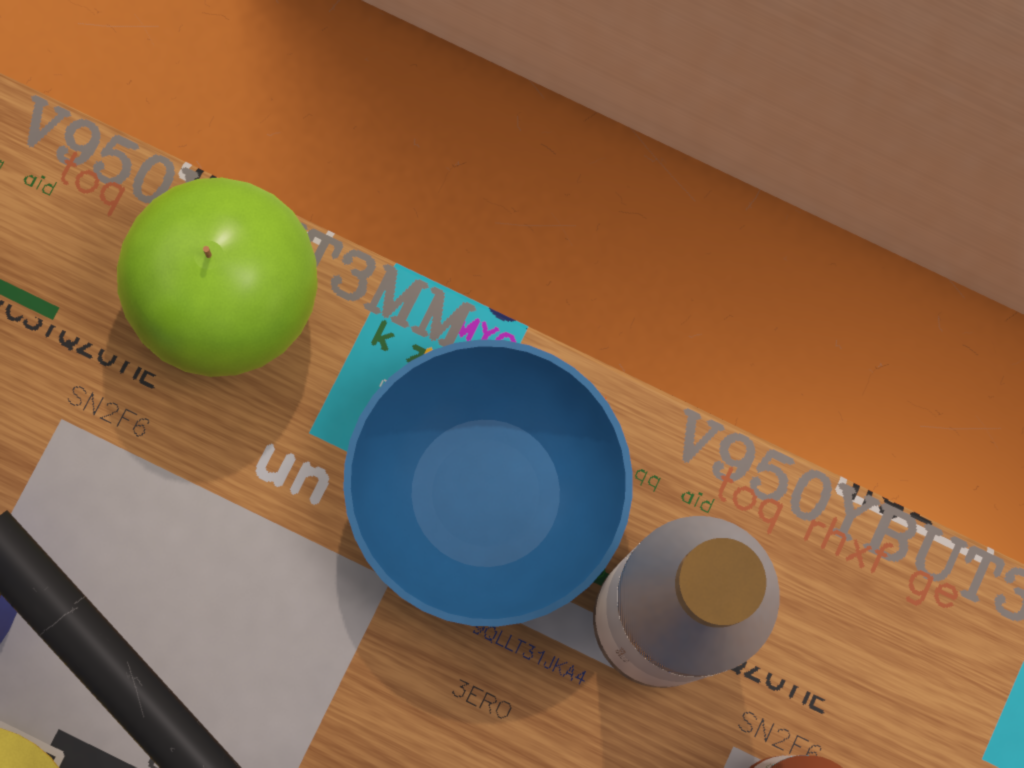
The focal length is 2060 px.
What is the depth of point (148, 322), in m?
0.843
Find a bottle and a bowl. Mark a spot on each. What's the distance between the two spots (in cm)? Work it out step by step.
Bottle: pixel (687, 603), depth ~ 70.4 cm
Bowl: pixel (488, 482), depth ~ 89.4 cm
Gap in the image plane ~ 7.7 cm
Depth gap = 89.4 - 70.4 = 19.0 cm
Distance = sqrt(gap in the image plane**2 + depth gap**2) = sqrt(7.7**2 + 19.0**2) = 20.5 cm
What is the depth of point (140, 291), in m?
0.840
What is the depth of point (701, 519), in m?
0.763
